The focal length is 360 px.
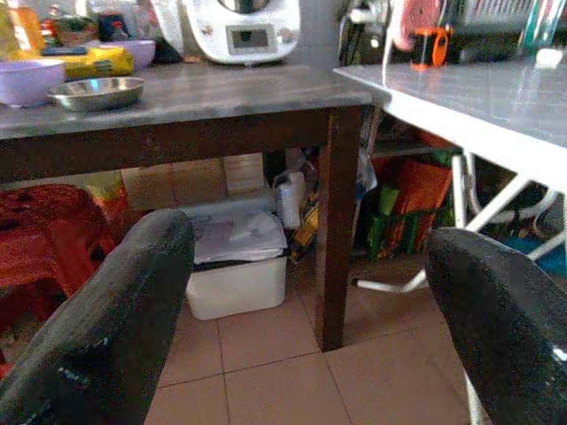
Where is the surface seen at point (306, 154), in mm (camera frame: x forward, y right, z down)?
(1253, 66, -204)

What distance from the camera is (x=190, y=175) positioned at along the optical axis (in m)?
1.12

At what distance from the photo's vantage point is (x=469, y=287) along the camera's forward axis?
8.1 centimetres

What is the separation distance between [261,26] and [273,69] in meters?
0.14

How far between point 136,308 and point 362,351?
41.69 inches

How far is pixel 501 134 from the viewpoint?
435 mm

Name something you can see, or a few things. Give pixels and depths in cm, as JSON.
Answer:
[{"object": "white kitchen machine", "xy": [235, 30], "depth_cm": 91.0}]

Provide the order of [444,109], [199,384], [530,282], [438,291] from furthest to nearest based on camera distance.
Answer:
[199,384]
[444,109]
[438,291]
[530,282]

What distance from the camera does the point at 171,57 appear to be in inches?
40.71

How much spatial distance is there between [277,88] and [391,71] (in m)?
0.32

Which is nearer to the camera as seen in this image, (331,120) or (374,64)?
(331,120)

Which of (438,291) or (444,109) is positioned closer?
(438,291)

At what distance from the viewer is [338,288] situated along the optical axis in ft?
2.96

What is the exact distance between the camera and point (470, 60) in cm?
90.1

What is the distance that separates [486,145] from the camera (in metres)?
0.46

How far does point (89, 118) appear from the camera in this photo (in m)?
0.54

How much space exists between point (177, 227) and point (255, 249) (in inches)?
36.97

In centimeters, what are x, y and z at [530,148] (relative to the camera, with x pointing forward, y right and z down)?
(40.0, 27.3, -7.3)
